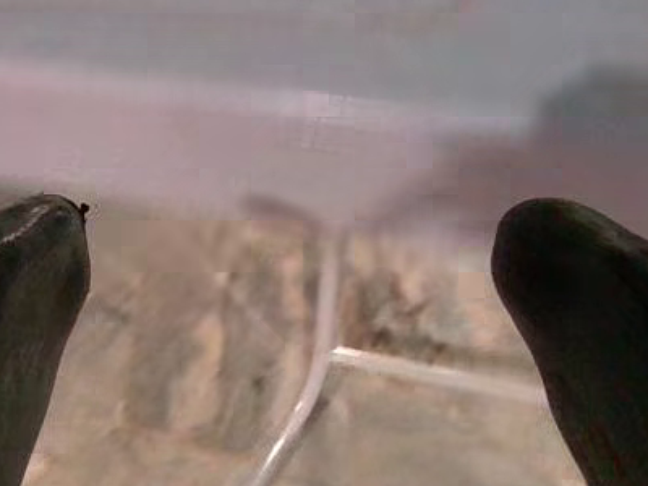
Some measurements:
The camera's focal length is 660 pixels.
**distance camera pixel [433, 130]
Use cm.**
13.3 cm.

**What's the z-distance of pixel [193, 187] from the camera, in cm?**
Roughly 15.2 cm from the viewpoint.

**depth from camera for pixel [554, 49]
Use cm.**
I'd say 14.8 cm.

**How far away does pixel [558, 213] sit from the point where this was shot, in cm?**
Approximately 9.4 cm.

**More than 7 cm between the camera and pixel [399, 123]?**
Yep

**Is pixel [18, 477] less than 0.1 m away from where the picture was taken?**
Yep

